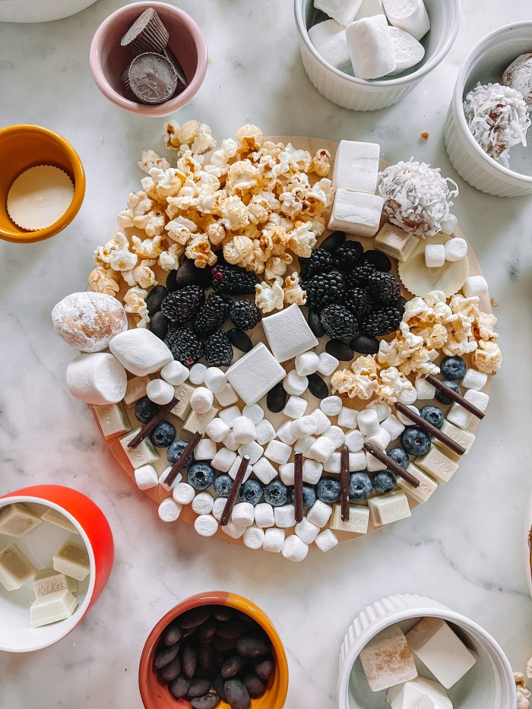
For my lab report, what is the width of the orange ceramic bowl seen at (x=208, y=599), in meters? Roughly 0.077 m
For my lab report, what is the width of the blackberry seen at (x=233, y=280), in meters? Roughly 0.016 m
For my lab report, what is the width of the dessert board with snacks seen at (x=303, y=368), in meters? Roughly 0.230 m
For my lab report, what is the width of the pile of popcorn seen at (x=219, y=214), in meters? Roughly 0.135 m
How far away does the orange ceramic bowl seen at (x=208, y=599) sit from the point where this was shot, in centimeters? Roughly 42.8 cm
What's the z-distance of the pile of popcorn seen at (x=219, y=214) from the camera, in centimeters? Roughly 43.8 cm
